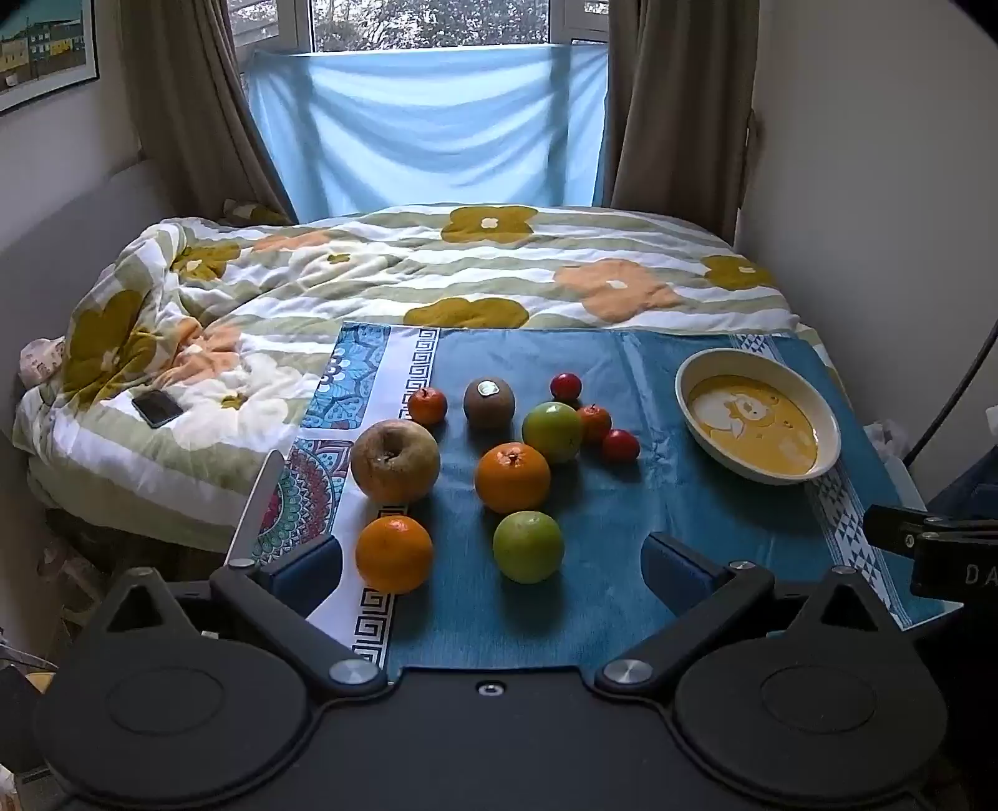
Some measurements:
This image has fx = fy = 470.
Q: On which side should I place a label so it sits over the blue cloth at (656, 500), right or left?
A: right
Q: From the camera's view, which side of the dark phone faces away from the green apple, right or left, so a sideways reach there won't hit the green apple?
A: left
Q: From the camera's view, can you rule out the dark phone being to the right of the small red fruit at (619, 446)?
A: yes
Q: If someone said the small orange-red fruit at (594, 423) is to the right of the small tangerine at (428, 407) in this photo, would they be wrong?
A: no
Q: In a NumPy image array indexed as img[row, col] with row 0 at the top, is the row index of the kiwi larger than that of the green apple?
A: no
Q: If a robot used the small red fruit at (619, 446)'s position as its estimate of where the small tangerine at (428, 407) is, which way would that estimate be off in the image, right or left?
A: right
